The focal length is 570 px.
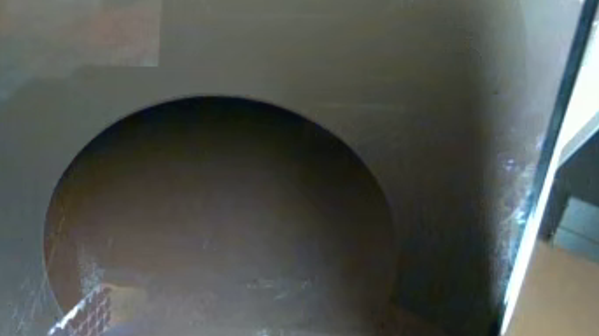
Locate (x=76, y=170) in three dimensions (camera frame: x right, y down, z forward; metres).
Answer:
(-0.028, 0.000, 0.068)

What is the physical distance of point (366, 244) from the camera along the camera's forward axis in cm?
7.5

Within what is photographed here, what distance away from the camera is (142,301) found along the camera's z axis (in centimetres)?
7.5

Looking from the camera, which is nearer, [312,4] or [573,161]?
[312,4]

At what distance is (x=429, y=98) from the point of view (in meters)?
0.07

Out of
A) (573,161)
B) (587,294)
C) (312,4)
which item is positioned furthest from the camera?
(587,294)

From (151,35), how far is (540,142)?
0.154ft

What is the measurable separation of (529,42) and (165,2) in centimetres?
4.0

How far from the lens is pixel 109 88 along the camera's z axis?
65mm

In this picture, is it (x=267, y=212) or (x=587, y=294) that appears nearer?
(x=267, y=212)

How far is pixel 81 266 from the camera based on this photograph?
0.239 feet

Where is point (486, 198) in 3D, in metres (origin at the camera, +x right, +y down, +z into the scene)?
(0.023, 0.004, 0.074)

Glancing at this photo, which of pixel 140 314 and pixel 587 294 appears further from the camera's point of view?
pixel 587 294

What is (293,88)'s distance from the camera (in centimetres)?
6.7

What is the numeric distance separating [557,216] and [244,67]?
0.96 metres

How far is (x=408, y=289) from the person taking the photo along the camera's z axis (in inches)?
3.07

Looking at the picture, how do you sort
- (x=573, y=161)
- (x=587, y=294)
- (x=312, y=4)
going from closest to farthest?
(x=312, y=4), (x=573, y=161), (x=587, y=294)

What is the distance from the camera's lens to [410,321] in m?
0.08

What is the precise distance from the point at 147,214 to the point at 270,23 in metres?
0.03

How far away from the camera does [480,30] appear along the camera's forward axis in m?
0.07

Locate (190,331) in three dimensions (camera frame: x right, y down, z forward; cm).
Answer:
(-1.5, 2.3, 7.8)

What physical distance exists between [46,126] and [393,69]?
0.04 metres
